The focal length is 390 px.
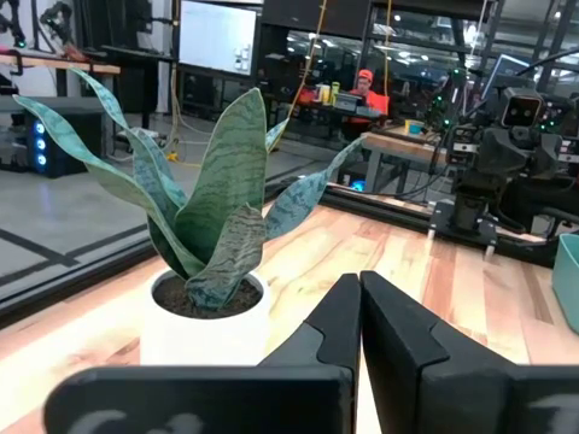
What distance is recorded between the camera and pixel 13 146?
3021 mm

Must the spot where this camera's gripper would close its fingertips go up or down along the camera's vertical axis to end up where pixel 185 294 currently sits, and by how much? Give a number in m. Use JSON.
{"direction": "down", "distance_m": 0.039}

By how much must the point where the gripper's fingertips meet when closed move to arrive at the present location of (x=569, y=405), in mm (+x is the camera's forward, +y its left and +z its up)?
(-74, -7, 3)

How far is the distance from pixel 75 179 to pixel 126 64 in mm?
1222

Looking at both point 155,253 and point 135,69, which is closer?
point 155,253

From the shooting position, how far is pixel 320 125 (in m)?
3.727

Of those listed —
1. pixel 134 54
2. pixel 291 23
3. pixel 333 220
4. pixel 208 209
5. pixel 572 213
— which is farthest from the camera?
pixel 291 23

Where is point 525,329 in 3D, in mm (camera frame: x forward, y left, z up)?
(447, -286, -137)

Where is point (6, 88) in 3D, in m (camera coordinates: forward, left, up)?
(3.068, 2.088, 0.952)

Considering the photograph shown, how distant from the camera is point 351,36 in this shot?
371.6 cm

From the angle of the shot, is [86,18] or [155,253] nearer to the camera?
[155,253]

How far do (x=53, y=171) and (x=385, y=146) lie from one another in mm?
2477

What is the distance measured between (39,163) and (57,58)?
0.770 metres

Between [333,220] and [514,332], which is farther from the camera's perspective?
[333,220]

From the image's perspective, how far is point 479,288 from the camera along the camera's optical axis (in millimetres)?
533

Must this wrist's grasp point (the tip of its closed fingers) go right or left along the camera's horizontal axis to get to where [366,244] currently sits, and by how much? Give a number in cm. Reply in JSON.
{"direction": "right", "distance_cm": 10.6}

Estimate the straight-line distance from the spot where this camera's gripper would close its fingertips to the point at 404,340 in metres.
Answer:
0.042

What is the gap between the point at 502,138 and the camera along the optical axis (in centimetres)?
51.2

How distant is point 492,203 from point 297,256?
0.386m

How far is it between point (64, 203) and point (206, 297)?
2750 millimetres

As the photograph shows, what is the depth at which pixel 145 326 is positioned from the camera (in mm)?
292

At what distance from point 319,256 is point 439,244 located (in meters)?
0.250

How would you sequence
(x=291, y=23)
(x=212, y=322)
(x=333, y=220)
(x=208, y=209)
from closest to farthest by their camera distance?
(x=208, y=209), (x=212, y=322), (x=333, y=220), (x=291, y=23)

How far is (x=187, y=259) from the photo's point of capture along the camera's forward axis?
26.4 centimetres

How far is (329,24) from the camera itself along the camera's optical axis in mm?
3777

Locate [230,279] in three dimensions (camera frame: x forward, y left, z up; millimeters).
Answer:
(281, 41, -44)

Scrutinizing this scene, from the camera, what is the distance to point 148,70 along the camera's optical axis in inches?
155.15
